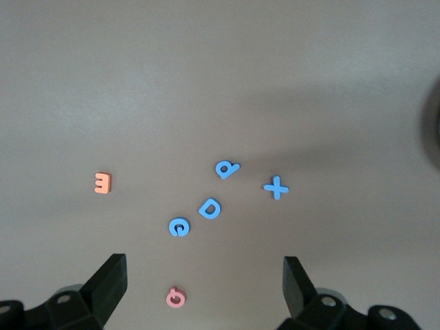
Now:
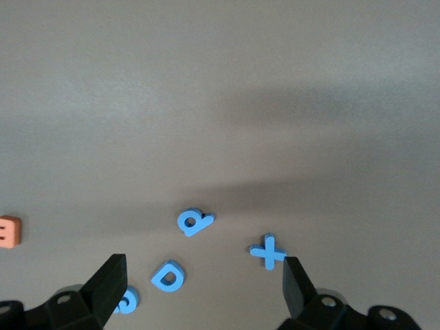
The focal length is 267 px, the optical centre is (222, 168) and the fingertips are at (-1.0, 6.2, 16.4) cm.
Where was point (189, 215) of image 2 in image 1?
[223, 164]
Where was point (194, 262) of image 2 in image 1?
[227, 197]
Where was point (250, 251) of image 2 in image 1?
[264, 187]
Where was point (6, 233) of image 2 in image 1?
[102, 183]
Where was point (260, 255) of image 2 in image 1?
[270, 189]
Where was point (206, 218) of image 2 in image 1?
[234, 166]
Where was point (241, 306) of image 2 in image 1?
[259, 227]
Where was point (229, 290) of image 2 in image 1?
[251, 216]
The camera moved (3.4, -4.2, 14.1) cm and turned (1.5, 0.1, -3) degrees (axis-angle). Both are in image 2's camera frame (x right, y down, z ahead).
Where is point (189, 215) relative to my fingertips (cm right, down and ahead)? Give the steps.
Match in image 1: (223, 164)
Lens distortion: small
Without the rotation = (223, 164) rotated by (-1.5, -0.1, 3) degrees = (223, 171)
Shift in y = 171 - 215 = -44 px
Pixels from centre = 171 - 168 = 3 px
Depth = (focal length * move down - pixels from centre * move ahead) / shift = (267 * (-4.2) - 3 * 14.1) / (-44) = (-1121.4 - 42.3) / (-44) = -1163.7 / (-44) = 26.4 cm
Right of the camera = (x - centre x) * depth / focal length = (189 - 222) * 26.4 / 267 = -3.3 cm
Down from the camera = (y - centre y) * depth / focal length = (215 - 168) * 26.4 / 267 = 4.6 cm
From the fingertips = (right, down, depth) - fingertips = (-3.3, 4.6, 26.4) - (-1.0, 6.2, 16.4) = (-2.3, -1.6, 10.0) cm
Between the fingers? no
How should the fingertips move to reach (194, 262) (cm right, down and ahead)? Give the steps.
Match in image 1: (227, 197)
Lens distortion: small
Without the rotation = (227, 197) rotated by (-1.5, -0.1, 3) degrees = (225, 204)
Shift in y = 204 - 262 = -58 px
Pixels from centre = 204 - 168 = 36 px
Depth = (focal length * move down - pixels from centre * move ahead) / shift = (267 * (-4.2) - 36 * 14.1) / (-58) = (-1121.4 - 507.6) / (-58) = -1629 / (-58) = 28.1 cm
Right of the camera = (x - centre x) * depth / focal length = (194 - 222) * 28.1 / 267 = -2.9 cm
Down from the camera = (y - centre y) * depth / focal length = (262 - 168) * 28.1 / 267 = 9.9 cm
From the fingertips = (right, down, depth) - fingertips = (-2.9, 9.9, 28.1) - (-1.0, 6.2, 16.4) = (-1.9, 3.7, 11.7) cm
Between the fingers? no
